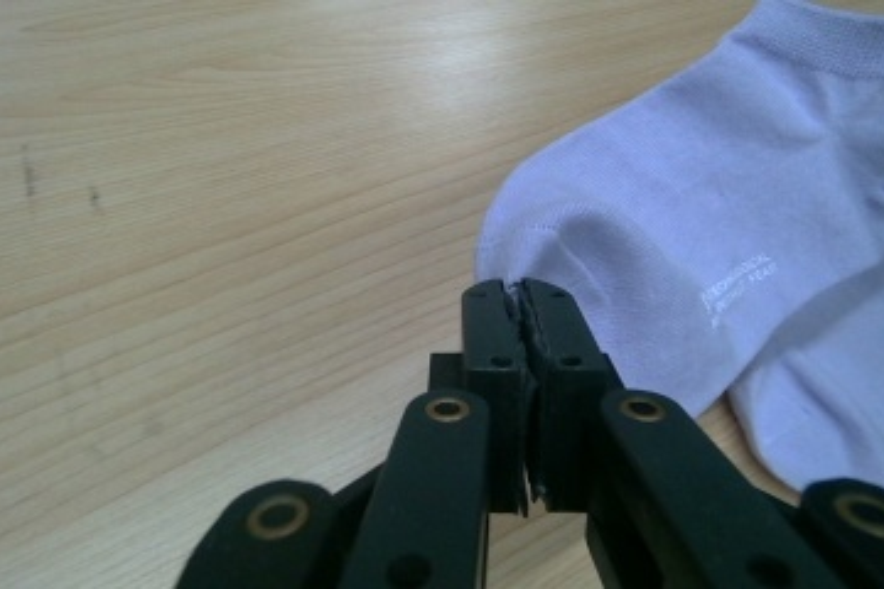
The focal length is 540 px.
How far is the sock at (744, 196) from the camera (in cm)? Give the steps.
Actual size ≈ 7.7 cm
Endpoints: (654, 89), (821, 288)
Size in the image = √((821 - 654)² + (288 - 89)²) = 260 px
Distance = focal length · actual size / size in the image = 540 · 7.7 / 260 = 16.0 cm
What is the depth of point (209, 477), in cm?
15.9
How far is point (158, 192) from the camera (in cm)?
21.1
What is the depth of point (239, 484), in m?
0.159
